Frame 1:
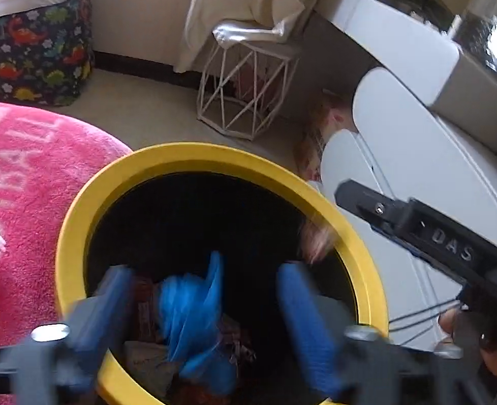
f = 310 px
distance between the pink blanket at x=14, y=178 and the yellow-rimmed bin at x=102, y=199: 10.1 centimetres
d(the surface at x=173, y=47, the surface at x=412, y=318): 137.3 centimetres
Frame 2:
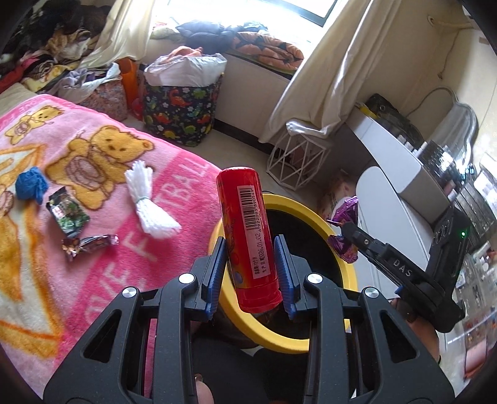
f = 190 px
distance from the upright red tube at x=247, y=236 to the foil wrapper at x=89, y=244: 20.6 centimetres
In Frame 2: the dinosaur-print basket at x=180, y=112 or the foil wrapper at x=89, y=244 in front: The foil wrapper
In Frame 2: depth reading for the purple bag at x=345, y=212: 21.2 centimetres
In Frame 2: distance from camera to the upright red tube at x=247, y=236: 10.8 centimetres
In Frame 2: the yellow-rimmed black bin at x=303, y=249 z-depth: 38.4 centimetres
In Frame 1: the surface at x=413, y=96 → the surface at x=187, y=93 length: 108.7 centimetres
